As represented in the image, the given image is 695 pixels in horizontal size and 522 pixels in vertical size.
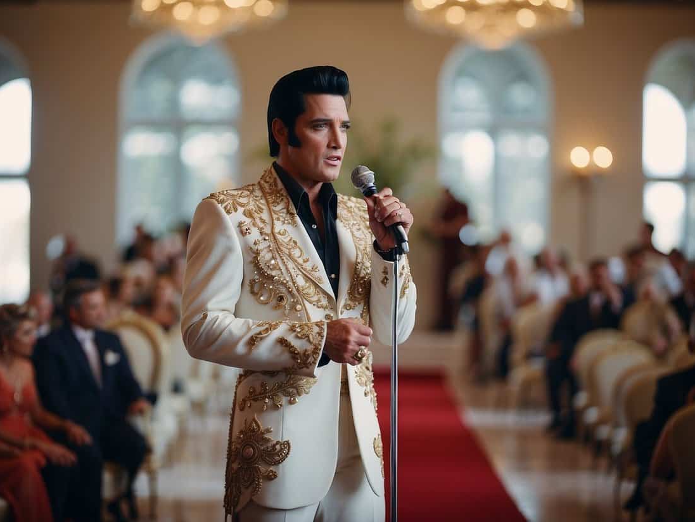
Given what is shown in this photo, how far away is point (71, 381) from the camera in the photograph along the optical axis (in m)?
9.69

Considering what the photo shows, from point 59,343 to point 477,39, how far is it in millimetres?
11811

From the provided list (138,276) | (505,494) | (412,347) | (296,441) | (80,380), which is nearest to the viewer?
(296,441)

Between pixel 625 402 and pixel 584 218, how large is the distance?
19537mm

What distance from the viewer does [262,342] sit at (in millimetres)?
4558

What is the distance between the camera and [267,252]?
4866 millimetres

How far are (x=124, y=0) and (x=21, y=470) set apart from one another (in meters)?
22.5

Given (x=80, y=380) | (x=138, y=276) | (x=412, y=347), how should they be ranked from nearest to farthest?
(x=80, y=380) → (x=138, y=276) → (x=412, y=347)

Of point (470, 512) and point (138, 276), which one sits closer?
point (470, 512)

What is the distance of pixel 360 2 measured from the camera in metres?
29.7

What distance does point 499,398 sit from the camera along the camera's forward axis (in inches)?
838

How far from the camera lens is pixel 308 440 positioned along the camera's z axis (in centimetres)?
471

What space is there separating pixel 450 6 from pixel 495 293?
5691 millimetres

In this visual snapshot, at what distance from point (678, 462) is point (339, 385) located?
3.26 meters

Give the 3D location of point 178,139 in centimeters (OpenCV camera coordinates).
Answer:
(-276, -199, 3113)

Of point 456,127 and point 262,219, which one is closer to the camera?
point 262,219

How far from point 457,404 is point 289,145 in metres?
15.4

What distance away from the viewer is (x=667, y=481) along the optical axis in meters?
8.34

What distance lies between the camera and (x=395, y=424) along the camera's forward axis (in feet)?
15.3

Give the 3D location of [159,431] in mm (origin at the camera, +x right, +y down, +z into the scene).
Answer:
(-1218, 1107, 12338)

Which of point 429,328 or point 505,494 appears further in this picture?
point 429,328

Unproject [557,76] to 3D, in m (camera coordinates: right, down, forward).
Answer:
(3.29, -2.89, 29.80)

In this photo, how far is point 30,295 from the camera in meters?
12.1
